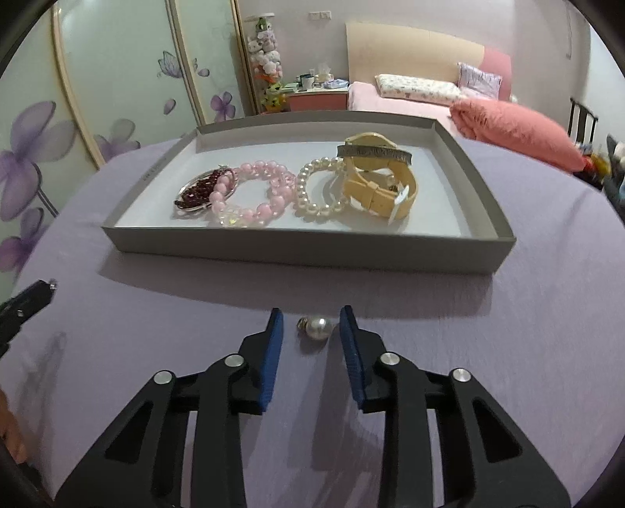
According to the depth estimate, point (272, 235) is 13.2 centimeters from the camera.
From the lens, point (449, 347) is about 10.9 centimeters away.
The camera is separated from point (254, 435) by 9.0 centimeters.
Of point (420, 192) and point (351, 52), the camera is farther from point (351, 52).
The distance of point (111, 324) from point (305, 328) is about 15.3 centimeters.
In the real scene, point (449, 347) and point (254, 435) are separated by 11.2 centimeters, point to point.
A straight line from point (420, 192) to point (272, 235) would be 13.8 centimeters long.
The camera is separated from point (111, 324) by 13.3 centimeters.
